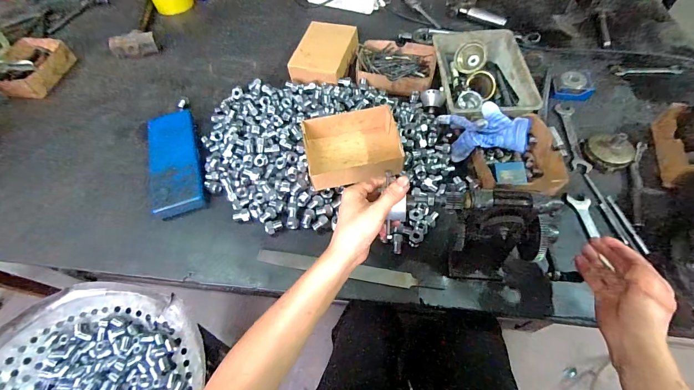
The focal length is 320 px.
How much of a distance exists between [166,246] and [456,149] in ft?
1.805

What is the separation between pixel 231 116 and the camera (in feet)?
2.279

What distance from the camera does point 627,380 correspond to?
0.348 m

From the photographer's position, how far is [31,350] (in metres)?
0.512

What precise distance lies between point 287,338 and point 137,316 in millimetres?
364

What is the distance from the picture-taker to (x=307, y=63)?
2.346 ft

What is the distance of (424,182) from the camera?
0.567m

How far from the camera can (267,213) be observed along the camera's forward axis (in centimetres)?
56.0

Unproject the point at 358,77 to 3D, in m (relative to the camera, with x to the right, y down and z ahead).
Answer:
(0.026, -0.259, 0.711)

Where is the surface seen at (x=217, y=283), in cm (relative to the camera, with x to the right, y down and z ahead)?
(-21.3, 14.6, 52.7)

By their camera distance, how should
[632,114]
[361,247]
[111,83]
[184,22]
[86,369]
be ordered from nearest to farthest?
[361,247], [86,369], [632,114], [111,83], [184,22]

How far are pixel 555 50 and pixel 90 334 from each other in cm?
110.8

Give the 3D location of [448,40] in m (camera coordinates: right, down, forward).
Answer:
(0.233, -0.355, 0.740)

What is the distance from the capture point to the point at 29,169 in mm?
759

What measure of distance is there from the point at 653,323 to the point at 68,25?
1.524 metres

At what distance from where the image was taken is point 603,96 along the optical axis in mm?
684

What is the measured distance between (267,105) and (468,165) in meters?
0.435

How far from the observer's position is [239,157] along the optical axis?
61.8 cm

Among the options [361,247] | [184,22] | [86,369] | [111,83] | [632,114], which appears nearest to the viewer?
[361,247]

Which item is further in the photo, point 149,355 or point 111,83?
point 111,83

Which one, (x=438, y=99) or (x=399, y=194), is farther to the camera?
(x=438, y=99)

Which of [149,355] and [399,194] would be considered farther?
[149,355]

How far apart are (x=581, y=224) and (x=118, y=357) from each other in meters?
0.781
